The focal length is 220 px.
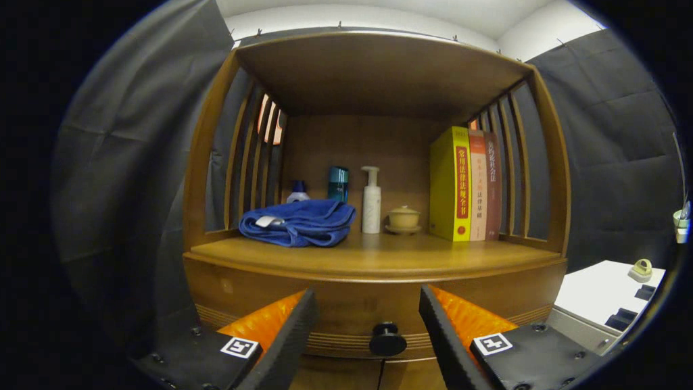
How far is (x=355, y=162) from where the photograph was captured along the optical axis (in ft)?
2.55

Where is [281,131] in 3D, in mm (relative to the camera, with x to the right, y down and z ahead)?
(-244, -268, 750)

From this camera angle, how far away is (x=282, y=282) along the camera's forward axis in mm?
286

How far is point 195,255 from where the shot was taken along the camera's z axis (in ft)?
1.00

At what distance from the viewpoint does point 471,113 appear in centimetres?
65.4

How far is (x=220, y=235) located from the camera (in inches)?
16.43

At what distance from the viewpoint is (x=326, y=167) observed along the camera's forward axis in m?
0.78

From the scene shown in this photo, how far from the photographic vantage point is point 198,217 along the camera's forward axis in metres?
0.34

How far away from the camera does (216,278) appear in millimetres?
296
